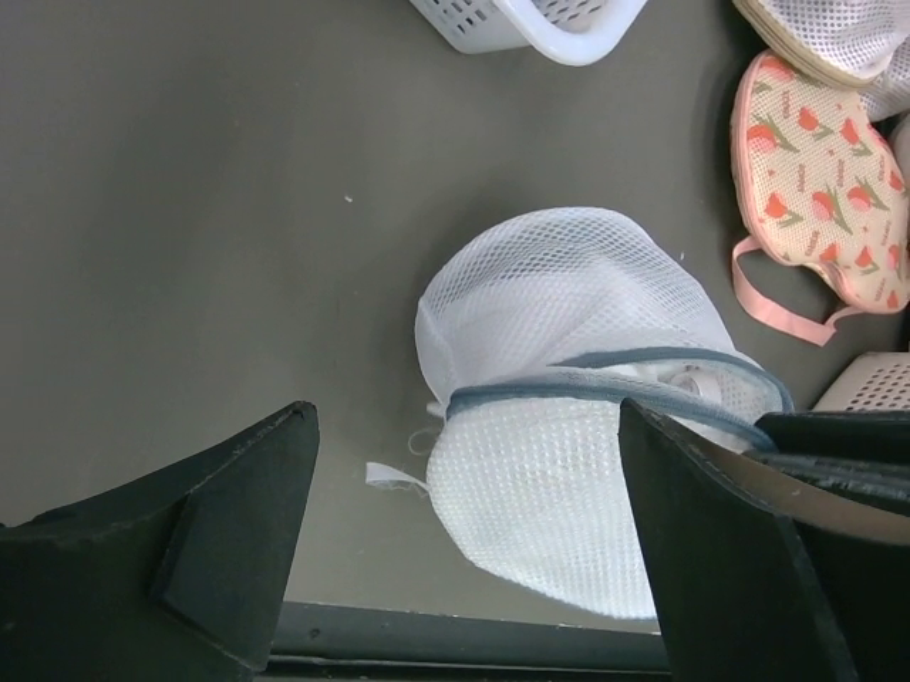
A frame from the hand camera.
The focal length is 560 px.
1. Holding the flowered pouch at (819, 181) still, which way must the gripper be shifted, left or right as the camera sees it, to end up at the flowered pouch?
right
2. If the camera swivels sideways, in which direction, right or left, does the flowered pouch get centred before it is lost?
right
